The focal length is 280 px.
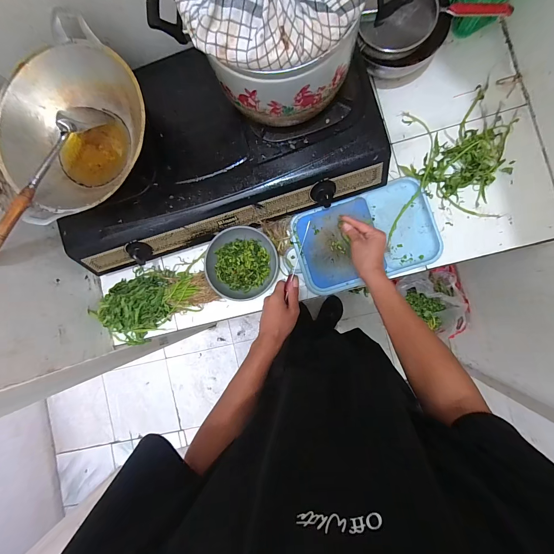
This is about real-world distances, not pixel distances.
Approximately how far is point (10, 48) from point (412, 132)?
84.0cm

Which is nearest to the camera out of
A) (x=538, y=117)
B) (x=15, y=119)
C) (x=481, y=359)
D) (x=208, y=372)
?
(x=15, y=119)

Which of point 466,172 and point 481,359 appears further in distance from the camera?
point 481,359

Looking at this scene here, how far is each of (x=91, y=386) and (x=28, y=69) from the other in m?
1.475

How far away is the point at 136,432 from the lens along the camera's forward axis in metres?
1.466

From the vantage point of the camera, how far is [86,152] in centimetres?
55.5

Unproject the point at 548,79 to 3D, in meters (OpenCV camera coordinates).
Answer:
(0.533, -0.386, 0.545)

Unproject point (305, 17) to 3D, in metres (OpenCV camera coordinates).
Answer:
(0.034, -0.313, 0.335)

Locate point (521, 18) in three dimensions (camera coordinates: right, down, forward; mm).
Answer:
(493, -521, 561)

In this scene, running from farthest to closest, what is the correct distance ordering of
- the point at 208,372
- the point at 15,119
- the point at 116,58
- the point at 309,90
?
the point at 208,372
the point at 15,119
the point at 116,58
the point at 309,90

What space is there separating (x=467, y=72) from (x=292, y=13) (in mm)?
512

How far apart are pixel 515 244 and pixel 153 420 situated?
1665 mm

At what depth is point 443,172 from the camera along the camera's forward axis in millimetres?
605

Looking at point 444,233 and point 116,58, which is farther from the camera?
point 444,233

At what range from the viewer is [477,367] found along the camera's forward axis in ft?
3.511

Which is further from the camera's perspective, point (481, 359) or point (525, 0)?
point (481, 359)

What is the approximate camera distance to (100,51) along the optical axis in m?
0.467

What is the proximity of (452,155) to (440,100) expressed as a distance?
13.2 cm

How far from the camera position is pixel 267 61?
1.149 feet

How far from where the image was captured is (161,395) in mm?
1475

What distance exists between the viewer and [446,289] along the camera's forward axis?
3.375ft

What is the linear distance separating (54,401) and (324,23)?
1.958m

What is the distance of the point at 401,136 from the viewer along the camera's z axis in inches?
25.04
